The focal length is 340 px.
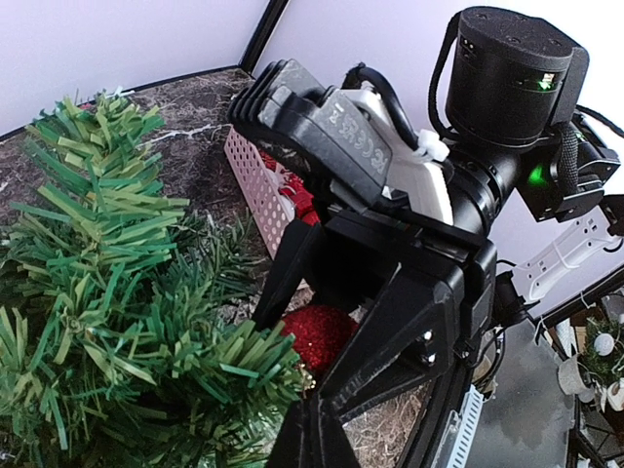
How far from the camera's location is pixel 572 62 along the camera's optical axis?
108mm

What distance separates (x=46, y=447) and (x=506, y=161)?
24.5cm

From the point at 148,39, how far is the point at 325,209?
0.545 metres

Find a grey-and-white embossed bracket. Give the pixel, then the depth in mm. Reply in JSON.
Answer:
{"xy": [394, 145], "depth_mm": 111}

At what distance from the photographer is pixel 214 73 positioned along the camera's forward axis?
66.2 cm

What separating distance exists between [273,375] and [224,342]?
2.0 cm

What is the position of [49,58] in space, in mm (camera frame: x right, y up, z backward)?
(-377, 262, -347)

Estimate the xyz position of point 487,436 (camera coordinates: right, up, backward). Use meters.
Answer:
(0.310, -0.339, -0.437)

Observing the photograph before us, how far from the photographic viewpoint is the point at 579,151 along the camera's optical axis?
157 mm

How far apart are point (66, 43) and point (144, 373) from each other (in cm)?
52.8

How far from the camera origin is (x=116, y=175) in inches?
3.25

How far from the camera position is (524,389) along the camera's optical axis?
0.548 m

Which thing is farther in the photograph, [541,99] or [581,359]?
[581,359]

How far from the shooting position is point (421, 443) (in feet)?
1.267

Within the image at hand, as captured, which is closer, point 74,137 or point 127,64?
point 74,137

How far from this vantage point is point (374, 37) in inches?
24.17

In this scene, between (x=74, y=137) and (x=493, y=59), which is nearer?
(x=74, y=137)

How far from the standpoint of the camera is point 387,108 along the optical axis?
0.098m
